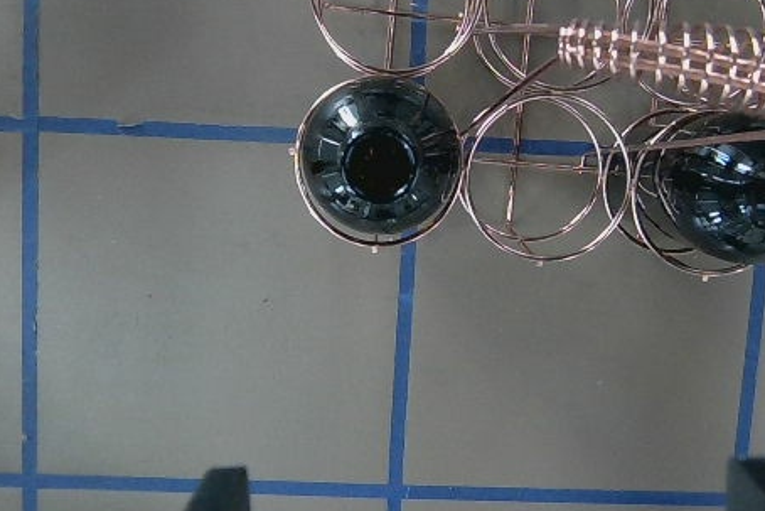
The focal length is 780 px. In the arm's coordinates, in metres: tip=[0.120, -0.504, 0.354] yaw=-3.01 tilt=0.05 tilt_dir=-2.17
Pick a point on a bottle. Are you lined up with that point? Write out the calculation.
Bottle: pixel (745, 203)
Where the gripper would land: (427, 248)
Error right in the picture ~ 0.133 m
Error up in the picture ~ 0.040 m
Picture right, in the arm's axes = (cos(yaw), sin(yaw)) = (cos(-3.01), sin(-3.01)) = (-0.991, -0.131)
Picture up, in the arm's axes = (-sin(yaw), cos(yaw)) = (0.131, -0.991)
Move = error right * picture right + error up * picture up = 0.133 * (-0.991, -0.131) + 0.040 * (0.131, -0.991) = (-0.127, -0.057) m
Target = tip + move = (0.120, -0.504) + (-0.127, -0.057) = (-0.007, -0.561) m
Distance to move = sqrt((-0.127)**2 + (-0.057)**2) = 0.139 m
Lined up (within 0.02 m)? 0.139 >= 0.02, so no
